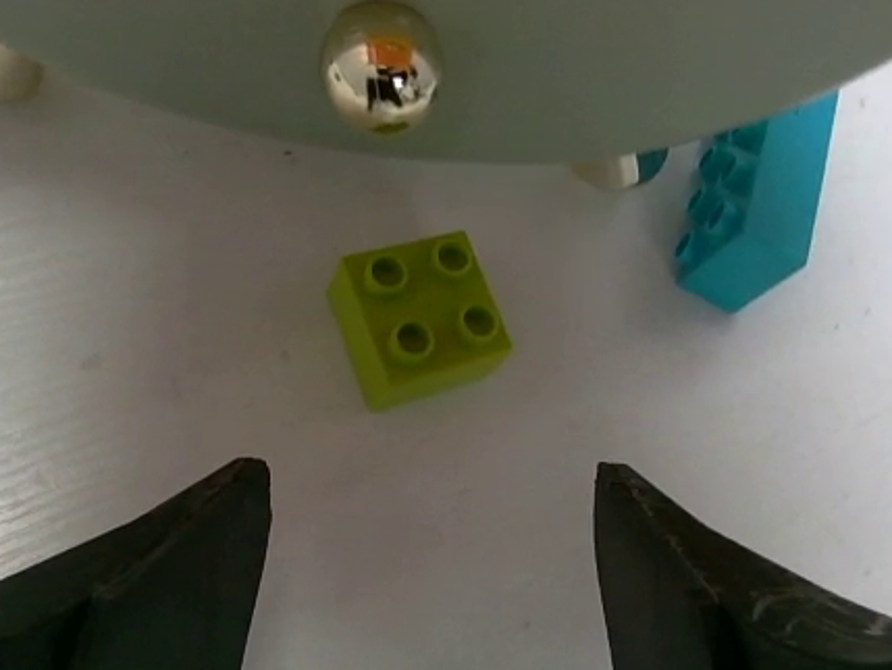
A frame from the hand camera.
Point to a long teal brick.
[759, 200]
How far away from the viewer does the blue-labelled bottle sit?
Not in this picture.
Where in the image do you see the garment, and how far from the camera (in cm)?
Not in frame.
